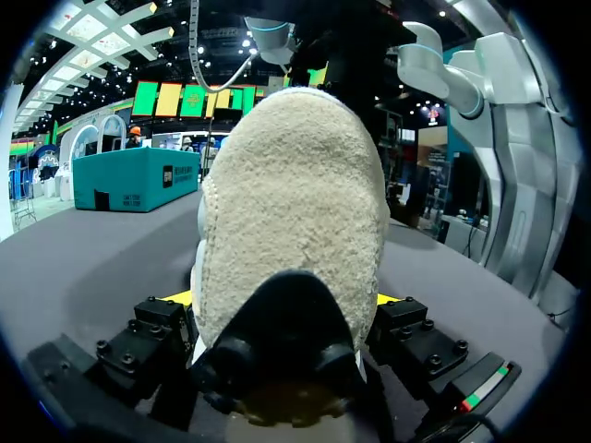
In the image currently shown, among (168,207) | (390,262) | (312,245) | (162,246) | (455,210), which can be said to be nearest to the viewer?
(312,245)

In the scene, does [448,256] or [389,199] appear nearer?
[448,256]

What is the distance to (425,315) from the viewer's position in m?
0.063

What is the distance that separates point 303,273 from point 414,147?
11.800 feet

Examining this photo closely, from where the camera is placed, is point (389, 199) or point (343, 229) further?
point (389, 199)

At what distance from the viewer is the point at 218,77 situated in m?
4.202

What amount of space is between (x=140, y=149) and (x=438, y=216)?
2.401 m

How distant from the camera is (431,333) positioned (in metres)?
0.050

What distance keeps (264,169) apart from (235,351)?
0.175ft

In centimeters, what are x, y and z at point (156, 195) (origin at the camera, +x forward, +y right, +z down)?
(36.8, -30.2, -5.9)

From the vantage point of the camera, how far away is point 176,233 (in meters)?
0.252

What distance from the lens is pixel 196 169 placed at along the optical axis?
626mm

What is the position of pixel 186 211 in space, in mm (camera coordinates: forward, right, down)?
(373, -219, -20)

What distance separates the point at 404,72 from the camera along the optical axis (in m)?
0.294

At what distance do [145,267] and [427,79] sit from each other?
614 mm

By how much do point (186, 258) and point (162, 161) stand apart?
32.1cm

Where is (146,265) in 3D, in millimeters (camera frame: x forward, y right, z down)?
(160, -149, 46)

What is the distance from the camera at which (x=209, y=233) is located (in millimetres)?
54

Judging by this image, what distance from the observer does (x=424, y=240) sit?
0.334 meters

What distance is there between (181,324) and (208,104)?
5.913 meters

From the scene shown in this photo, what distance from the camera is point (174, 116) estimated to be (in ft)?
14.049

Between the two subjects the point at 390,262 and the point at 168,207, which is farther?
the point at 168,207

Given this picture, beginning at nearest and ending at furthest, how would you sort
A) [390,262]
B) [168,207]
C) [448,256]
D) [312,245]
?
[312,245] < [390,262] < [448,256] < [168,207]
